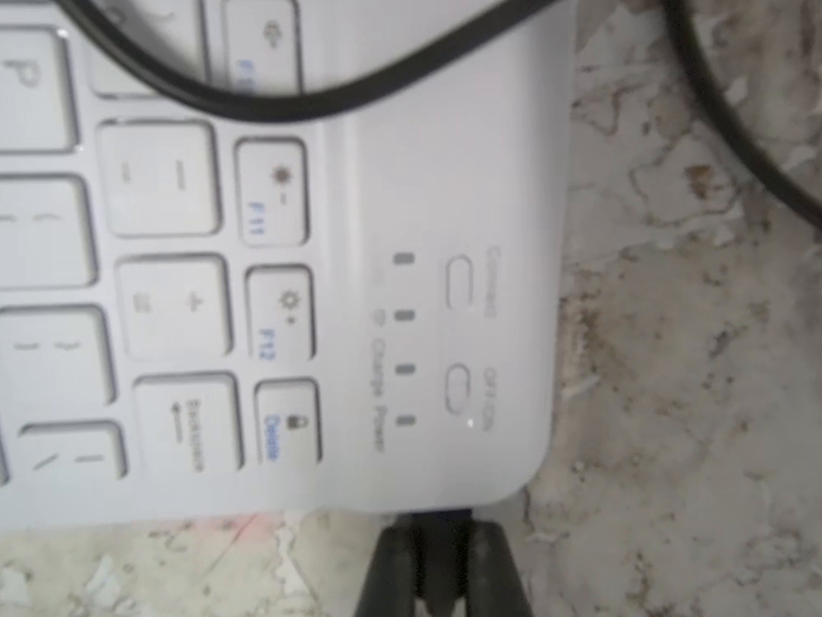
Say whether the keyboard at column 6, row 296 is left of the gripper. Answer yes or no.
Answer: Yes.
